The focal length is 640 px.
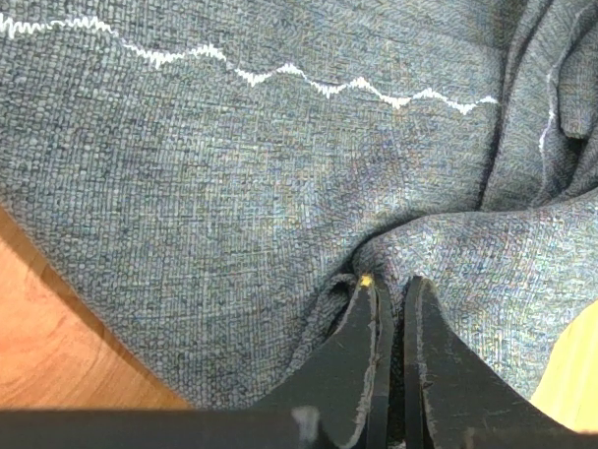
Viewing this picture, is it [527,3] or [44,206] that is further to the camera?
[527,3]

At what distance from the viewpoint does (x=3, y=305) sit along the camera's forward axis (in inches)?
5.09

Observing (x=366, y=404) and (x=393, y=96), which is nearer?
(x=366, y=404)

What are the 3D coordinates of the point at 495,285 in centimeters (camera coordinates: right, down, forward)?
(4.7, 1.4, 14.7)

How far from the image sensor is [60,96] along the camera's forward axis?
12.3 centimetres

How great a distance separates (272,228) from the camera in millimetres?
146

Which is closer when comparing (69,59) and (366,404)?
(366,404)

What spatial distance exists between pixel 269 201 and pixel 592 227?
0.272 feet

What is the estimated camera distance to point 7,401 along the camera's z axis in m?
0.128

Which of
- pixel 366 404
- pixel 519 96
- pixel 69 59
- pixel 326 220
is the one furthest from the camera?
pixel 519 96

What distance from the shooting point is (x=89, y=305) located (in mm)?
132

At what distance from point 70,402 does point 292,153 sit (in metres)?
0.069

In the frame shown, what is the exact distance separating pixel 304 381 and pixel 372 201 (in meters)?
0.075

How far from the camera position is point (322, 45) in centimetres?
15.9

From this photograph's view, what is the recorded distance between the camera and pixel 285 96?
0.151 metres

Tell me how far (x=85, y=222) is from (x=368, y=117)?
7.3cm

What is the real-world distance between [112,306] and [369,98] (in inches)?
3.11

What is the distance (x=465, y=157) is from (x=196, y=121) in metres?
0.078

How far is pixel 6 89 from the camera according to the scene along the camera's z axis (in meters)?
0.119

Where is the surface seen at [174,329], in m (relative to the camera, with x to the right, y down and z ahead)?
(-0.024, 0.021, 0.135)

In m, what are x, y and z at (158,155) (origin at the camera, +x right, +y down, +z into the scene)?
(-0.027, -0.014, 0.133)

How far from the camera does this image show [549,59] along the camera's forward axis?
0.614ft

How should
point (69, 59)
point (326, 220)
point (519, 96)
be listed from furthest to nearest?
point (519, 96) > point (326, 220) > point (69, 59)
